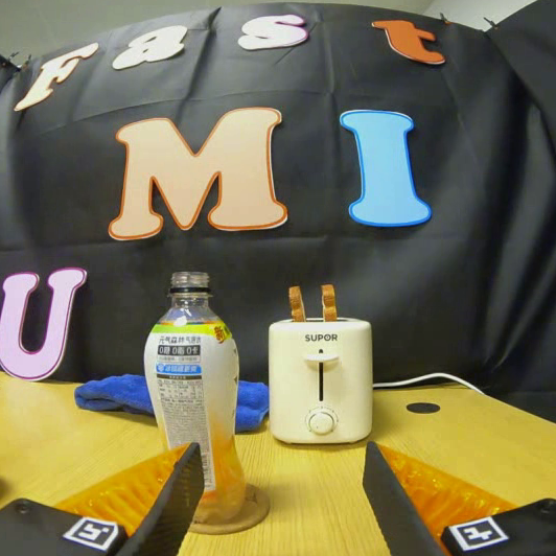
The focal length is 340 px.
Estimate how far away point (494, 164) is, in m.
0.624
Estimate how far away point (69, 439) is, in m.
0.356
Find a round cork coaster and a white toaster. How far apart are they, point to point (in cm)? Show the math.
Round cork coaster: pixel (251, 515), depth ~ 23.5 cm
White toaster: pixel (320, 351), depth ~ 39.3 cm
Gap in the image plane ~ 15.8 cm
Depth gap = 39.3 - 23.5 = 15.8 cm
Total distance = sqrt(gap in the image plane**2 + depth gap**2) = sqrt(15.8**2 + 15.8**2) = 22.3 cm
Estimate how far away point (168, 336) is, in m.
0.199
